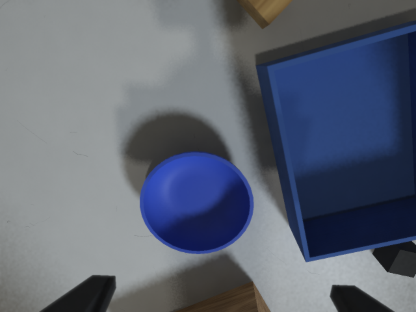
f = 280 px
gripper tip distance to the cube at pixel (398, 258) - 0.201 m
